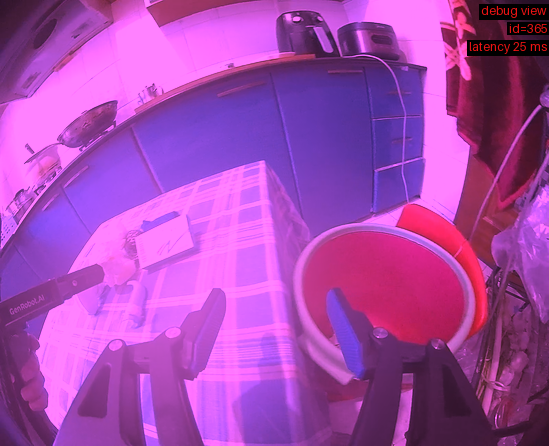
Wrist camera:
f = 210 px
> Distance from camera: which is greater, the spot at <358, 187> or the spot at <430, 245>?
the spot at <358, 187>
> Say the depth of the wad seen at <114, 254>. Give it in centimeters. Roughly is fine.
~23 cm
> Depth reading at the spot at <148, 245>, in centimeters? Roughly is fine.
~26 cm
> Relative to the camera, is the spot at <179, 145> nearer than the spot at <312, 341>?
nope
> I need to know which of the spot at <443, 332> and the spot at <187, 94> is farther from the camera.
the spot at <187, 94>
